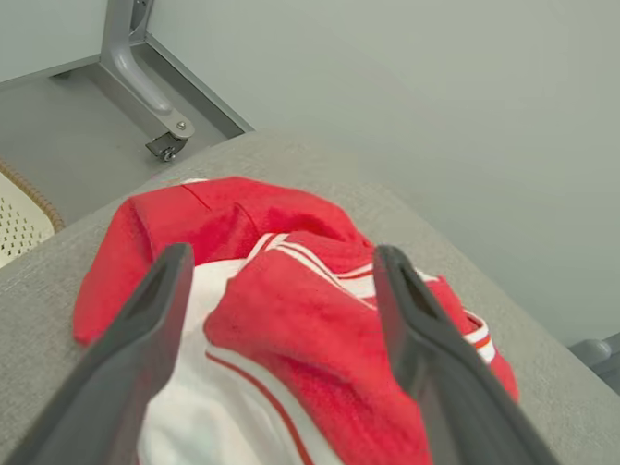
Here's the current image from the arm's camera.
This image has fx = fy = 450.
Input: The spot at <194, 18> and the spot at <326, 106>: distance? Use inches. Leave out the unit.
Output: 11
Input: At which pixel can you see the garment, and how far away, in inches? Not visible? Then just say "not visible".
Output: <278, 360>, 6 in
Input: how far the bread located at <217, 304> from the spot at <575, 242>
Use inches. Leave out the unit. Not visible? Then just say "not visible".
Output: not visible
Input: Determine whether the spot at <491, 250> is positioned farther from the camera than the spot at <535, 360>. Return a boolean.
Output: true
